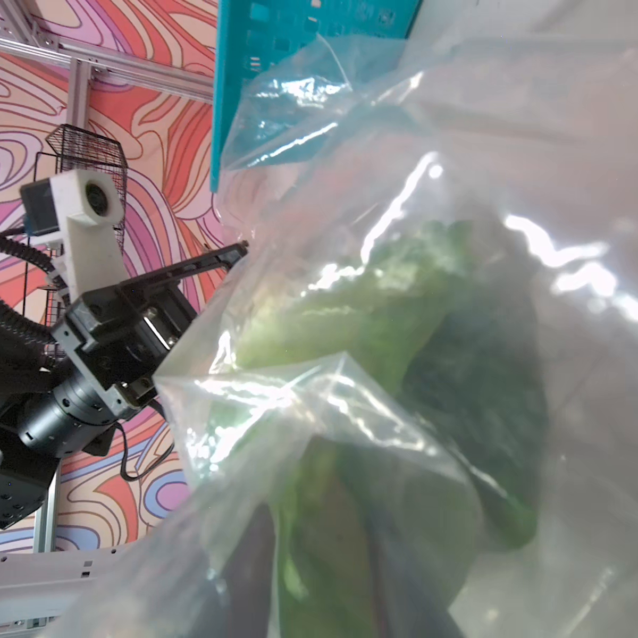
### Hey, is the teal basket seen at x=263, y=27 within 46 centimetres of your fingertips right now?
Yes

